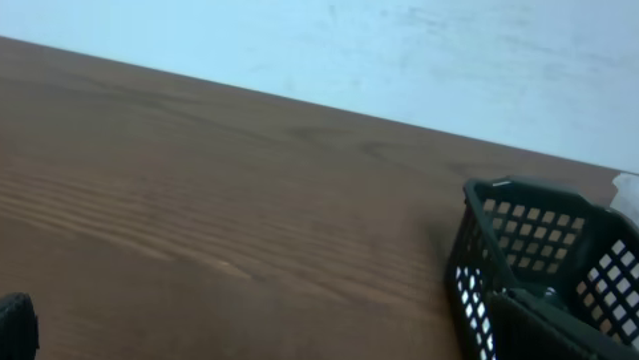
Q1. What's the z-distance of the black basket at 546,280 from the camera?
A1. Around 38.0 centimetres.

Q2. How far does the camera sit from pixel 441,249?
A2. Around 40.5 centimetres.

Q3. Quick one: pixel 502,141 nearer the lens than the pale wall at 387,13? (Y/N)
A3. N

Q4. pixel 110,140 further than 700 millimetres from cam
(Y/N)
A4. N

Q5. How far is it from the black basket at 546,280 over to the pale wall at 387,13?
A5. About 34.2 centimetres apart.

